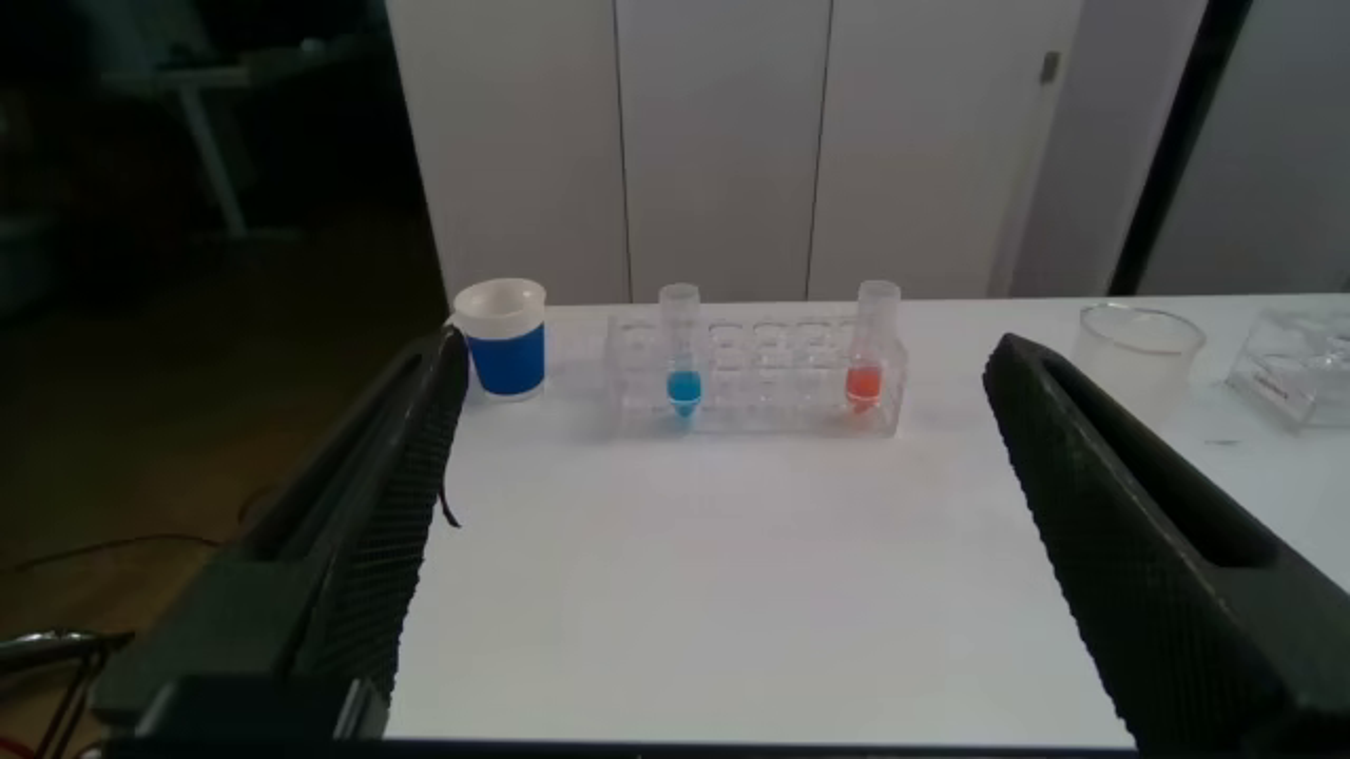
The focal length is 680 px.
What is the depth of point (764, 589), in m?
0.43
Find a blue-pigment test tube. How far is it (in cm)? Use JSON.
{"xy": [678, 294], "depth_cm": 52.6}
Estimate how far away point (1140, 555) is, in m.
0.08
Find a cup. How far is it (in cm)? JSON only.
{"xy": [498, 306], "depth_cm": 60.4}
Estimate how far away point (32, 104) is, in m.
2.52
